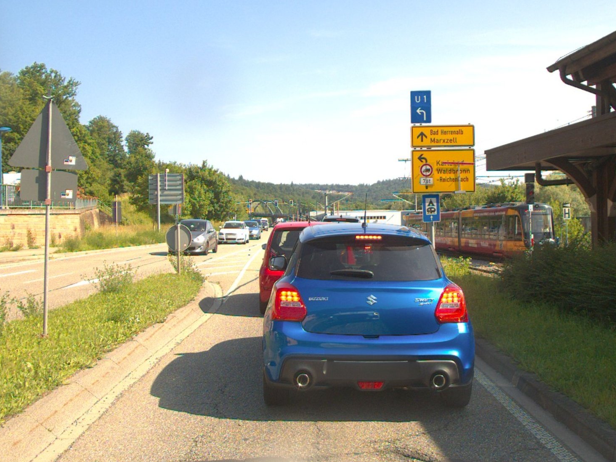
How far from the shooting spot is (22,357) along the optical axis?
6.32m

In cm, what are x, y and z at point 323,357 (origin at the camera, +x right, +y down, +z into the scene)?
(12, 91, 514)

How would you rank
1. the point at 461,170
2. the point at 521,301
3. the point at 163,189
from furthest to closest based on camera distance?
the point at 163,189, the point at 461,170, the point at 521,301

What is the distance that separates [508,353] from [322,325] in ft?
9.89

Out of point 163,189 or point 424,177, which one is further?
point 163,189

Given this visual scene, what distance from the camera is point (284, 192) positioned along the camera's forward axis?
5.33 meters

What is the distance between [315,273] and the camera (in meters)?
5.32

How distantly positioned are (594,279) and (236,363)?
4.80 meters

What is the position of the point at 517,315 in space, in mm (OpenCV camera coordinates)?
(3069, 1182, 9934)

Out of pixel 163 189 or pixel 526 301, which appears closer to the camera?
pixel 526 301

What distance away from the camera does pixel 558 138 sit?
37.4ft

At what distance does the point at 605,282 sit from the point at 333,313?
5107 millimetres

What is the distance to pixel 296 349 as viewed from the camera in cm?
521

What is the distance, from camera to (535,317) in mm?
8695

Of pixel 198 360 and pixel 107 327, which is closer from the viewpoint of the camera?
pixel 198 360

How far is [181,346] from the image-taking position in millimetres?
8277

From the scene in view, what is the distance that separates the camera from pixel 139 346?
25.2 ft

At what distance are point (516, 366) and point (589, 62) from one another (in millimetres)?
7662

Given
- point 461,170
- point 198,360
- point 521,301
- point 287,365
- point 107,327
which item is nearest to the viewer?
point 287,365

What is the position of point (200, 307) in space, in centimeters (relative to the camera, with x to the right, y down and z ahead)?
(-179, 122, 1130)

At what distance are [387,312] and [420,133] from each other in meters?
14.6

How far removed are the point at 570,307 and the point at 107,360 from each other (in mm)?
6797

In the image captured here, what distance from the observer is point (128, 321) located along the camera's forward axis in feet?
29.0
